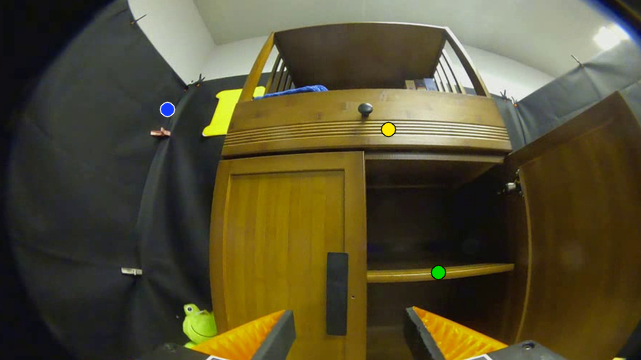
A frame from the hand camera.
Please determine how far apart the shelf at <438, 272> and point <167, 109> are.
53.1 inches
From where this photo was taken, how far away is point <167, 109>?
38.3 inches
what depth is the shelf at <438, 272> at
11.7 inches
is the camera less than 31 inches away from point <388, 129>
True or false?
True
